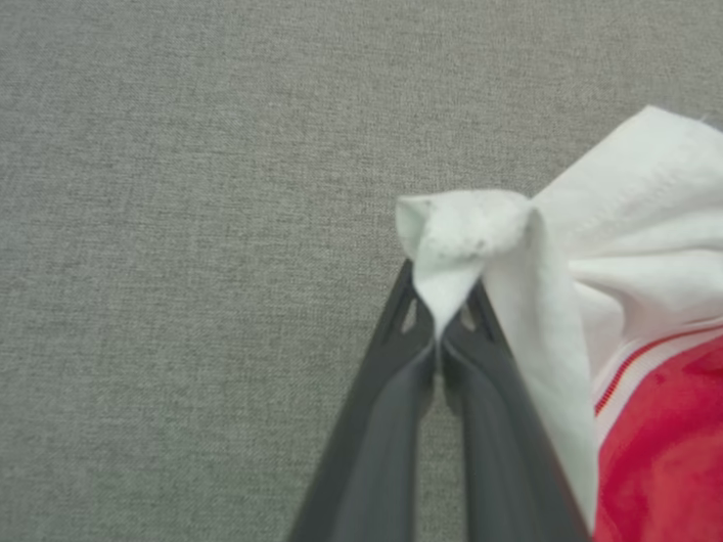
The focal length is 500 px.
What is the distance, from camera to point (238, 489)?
0.149m

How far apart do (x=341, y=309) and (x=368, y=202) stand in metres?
0.039

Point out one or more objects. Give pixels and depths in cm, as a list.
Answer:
- white sleeve (685,198): 12.3 cm

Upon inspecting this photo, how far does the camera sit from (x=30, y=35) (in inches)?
7.83

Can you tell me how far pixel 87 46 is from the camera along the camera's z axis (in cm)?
19.7

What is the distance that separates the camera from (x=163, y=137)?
0.182 m

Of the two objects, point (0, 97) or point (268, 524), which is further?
point (0, 97)

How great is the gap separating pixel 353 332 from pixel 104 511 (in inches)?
3.24

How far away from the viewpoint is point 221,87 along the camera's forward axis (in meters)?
0.191

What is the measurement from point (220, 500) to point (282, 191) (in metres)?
0.096

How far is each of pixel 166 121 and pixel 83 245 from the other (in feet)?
0.171

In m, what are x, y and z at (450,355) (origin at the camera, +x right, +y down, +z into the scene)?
(0.013, 0.013, 0.075)

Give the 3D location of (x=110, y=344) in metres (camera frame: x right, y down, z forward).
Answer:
(-0.074, 0.021, 0.158)

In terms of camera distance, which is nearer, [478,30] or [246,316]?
[246,316]

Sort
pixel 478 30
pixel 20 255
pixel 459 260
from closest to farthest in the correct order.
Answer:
1. pixel 459 260
2. pixel 20 255
3. pixel 478 30

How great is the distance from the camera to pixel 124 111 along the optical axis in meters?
0.186

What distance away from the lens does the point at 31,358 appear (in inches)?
6.16

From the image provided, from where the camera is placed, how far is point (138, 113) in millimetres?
186
